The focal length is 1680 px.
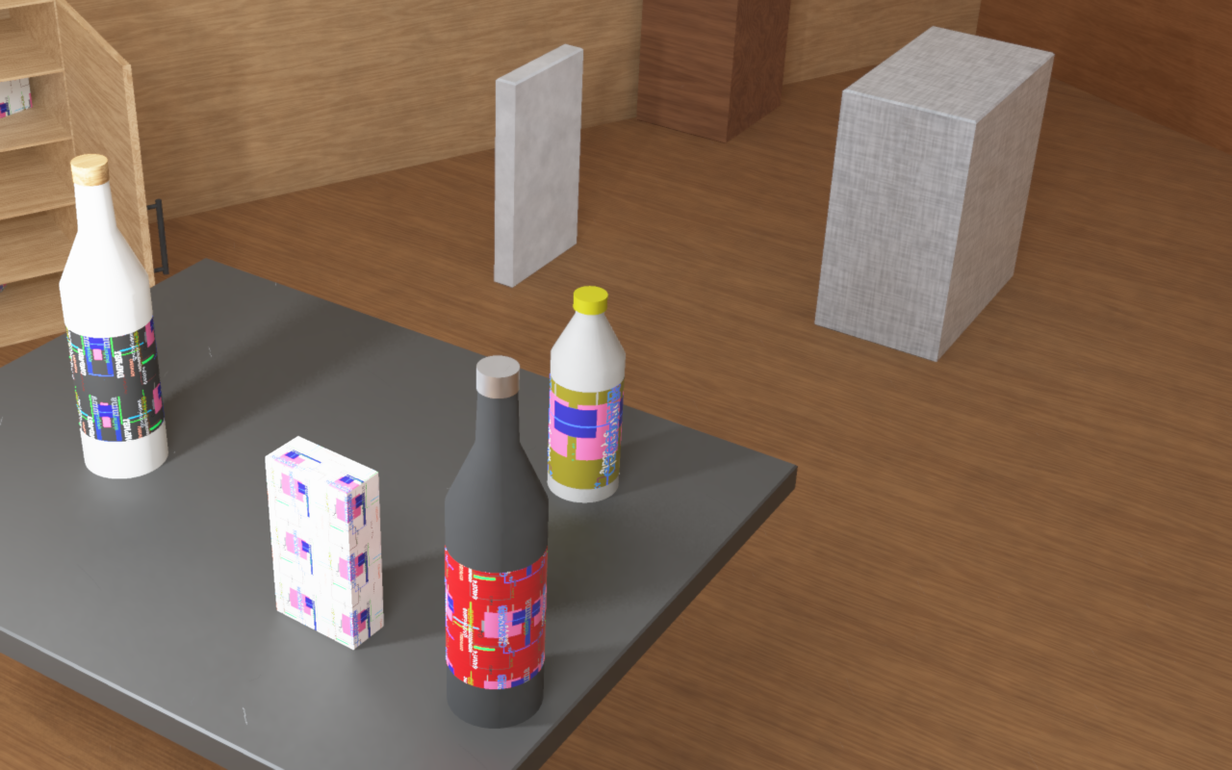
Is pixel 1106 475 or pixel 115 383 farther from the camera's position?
pixel 1106 475

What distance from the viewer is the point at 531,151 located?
3.42 m

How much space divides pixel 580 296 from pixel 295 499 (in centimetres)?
31.6

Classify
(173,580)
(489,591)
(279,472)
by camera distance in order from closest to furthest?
(489,591) → (279,472) → (173,580)

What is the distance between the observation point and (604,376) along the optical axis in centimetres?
148.6

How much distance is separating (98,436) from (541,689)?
507 millimetres

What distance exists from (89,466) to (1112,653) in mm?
1656

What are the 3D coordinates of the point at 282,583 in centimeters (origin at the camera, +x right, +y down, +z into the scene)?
(-27.4, 16.3, 137.8)

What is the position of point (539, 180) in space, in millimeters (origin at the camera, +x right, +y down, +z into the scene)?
(-158, -424, 3478)

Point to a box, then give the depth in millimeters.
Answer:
(325, 541), 1321 millimeters

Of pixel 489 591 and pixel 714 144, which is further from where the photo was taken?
pixel 714 144

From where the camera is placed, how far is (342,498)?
128.6 centimetres

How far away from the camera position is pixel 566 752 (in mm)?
2350

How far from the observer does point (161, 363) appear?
173.1 cm

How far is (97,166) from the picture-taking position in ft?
4.66

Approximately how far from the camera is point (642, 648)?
140.8 cm

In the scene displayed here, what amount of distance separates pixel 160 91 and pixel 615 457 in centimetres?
235.5

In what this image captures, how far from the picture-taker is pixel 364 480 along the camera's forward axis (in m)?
1.30
